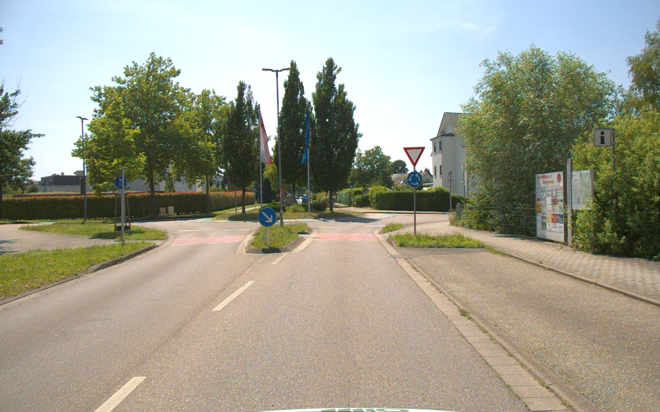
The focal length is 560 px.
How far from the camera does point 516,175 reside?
21443 millimetres

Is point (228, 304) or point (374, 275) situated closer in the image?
point (228, 304)

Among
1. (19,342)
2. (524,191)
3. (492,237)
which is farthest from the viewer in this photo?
(524,191)

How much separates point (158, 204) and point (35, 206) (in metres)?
12.5

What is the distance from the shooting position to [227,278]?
11169 mm

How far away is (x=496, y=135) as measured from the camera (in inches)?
844

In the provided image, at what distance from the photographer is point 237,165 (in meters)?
42.7

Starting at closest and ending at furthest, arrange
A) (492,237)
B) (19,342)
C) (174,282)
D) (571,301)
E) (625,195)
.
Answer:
(19,342) < (571,301) < (174,282) < (625,195) < (492,237)

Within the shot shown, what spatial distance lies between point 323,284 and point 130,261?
8653 millimetres

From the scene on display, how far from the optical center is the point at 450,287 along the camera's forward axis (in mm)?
9984

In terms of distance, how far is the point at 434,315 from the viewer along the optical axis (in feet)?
25.1

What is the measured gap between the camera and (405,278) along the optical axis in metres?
11.3

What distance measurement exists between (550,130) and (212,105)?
45542mm

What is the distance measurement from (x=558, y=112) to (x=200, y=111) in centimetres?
4266

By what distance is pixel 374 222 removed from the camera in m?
34.8

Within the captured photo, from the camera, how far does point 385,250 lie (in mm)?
17648

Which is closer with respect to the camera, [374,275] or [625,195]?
[374,275]

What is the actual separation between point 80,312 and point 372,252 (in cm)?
998

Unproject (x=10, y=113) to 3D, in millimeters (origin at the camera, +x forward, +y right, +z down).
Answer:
(31925, -18707, -4894)

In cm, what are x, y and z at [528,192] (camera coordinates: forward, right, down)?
(2119, 738, -36)

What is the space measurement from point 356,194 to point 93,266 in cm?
6157

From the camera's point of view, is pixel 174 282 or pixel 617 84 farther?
pixel 617 84

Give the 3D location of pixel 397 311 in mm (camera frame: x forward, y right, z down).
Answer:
(7937, 884, 1485)
